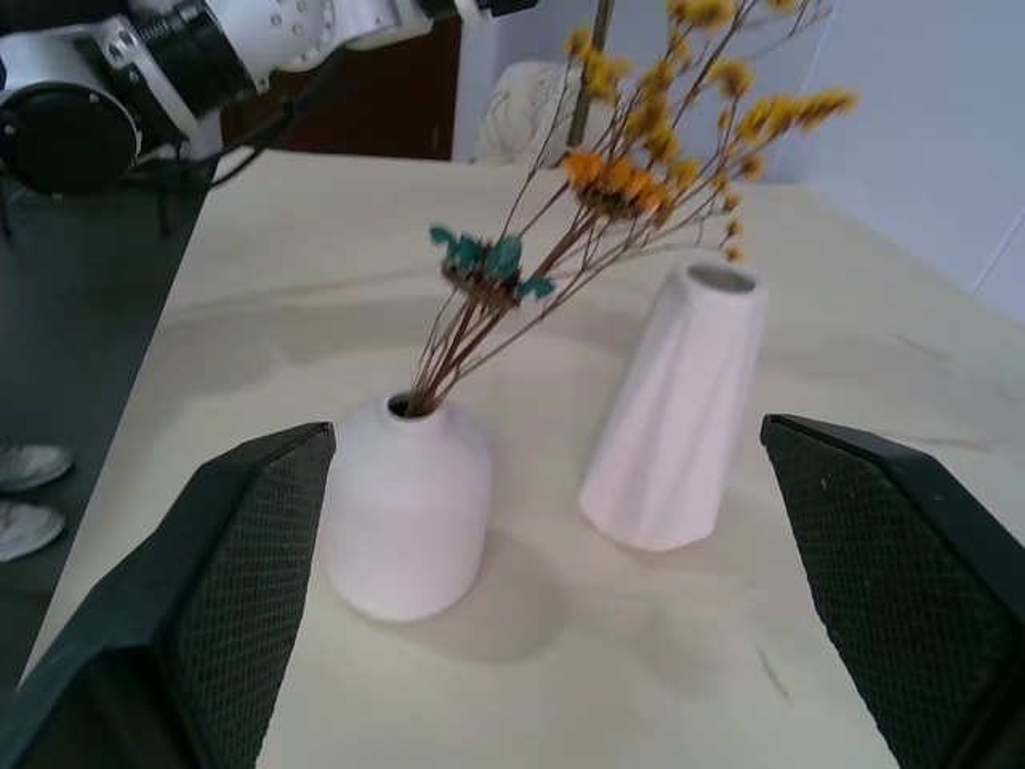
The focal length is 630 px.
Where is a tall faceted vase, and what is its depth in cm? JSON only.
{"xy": [675, 399], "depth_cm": 28.4}
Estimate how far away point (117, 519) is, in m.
0.301
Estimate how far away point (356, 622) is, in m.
0.278
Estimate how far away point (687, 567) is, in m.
0.327
